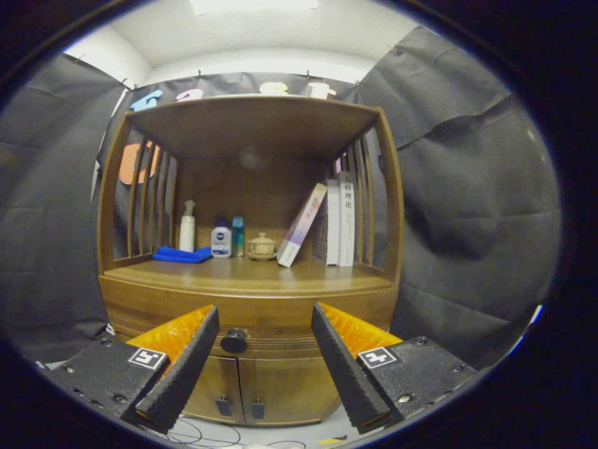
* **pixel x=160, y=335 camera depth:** 7.5 centimeters.
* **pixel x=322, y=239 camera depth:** 52.4 centimeters.
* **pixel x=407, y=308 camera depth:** 76.5 centimeters.
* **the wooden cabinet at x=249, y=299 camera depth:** 25.9 centimeters.
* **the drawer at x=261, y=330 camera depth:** 25.9 centimeters.
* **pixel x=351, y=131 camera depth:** 42.6 centimeters.
